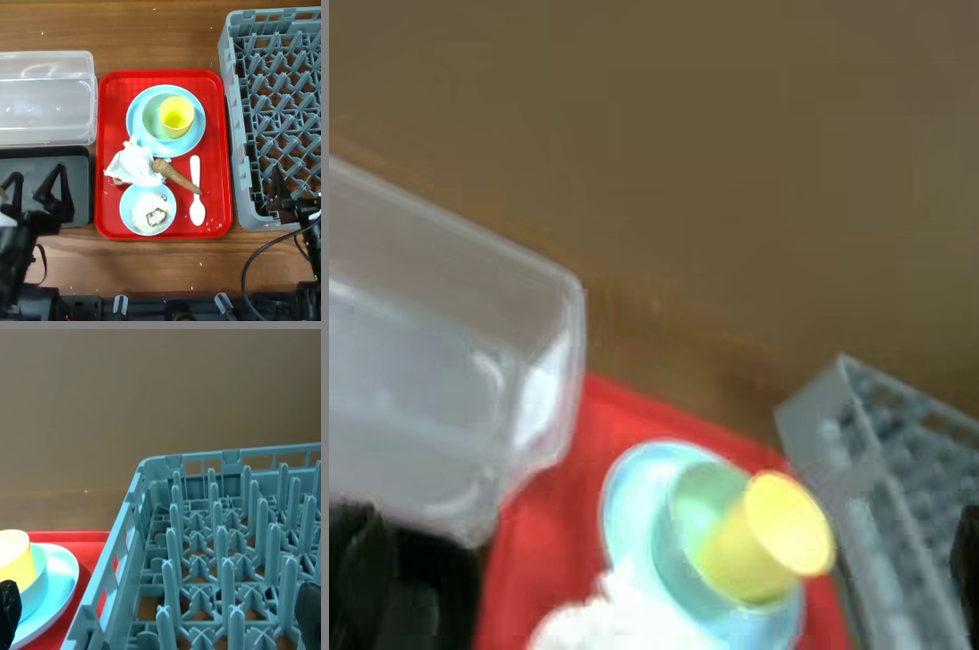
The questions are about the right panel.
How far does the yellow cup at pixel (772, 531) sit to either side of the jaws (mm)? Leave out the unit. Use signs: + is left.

-68

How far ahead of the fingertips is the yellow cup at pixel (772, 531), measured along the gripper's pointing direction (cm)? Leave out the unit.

22.6

